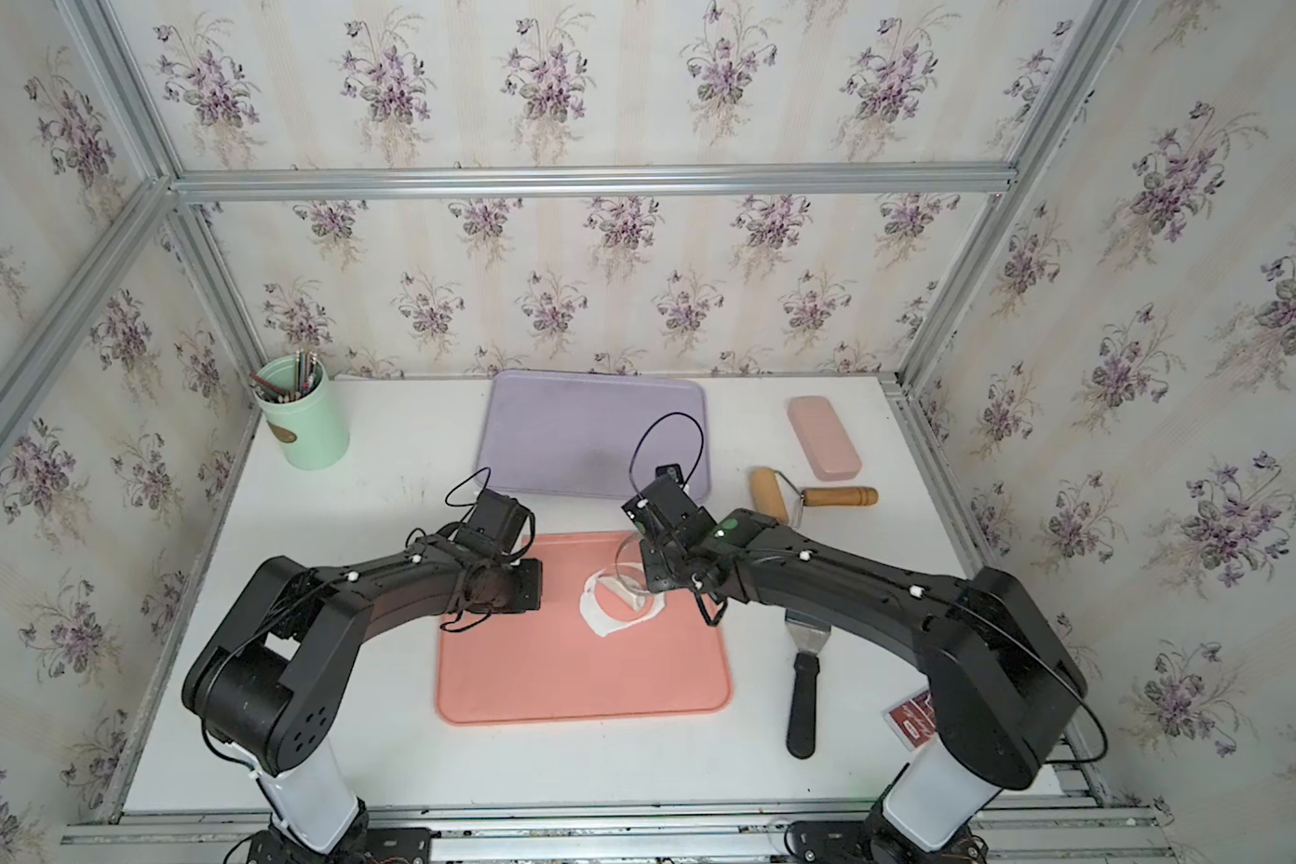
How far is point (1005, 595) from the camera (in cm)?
47.8
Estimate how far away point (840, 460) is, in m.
1.10
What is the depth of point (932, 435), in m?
1.22
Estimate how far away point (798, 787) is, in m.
0.81
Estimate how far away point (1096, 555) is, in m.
0.87
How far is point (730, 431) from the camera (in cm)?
115.3
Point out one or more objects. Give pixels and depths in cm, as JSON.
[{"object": "wooden dough roller", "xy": [812, 494], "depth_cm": 104.0}, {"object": "pink rectangular case", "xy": [830, 450], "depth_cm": 110.8}]
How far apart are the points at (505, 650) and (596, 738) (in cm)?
16.2
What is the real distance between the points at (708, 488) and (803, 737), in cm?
37.9
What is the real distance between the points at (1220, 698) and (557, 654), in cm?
72.3
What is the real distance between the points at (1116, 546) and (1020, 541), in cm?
16.1
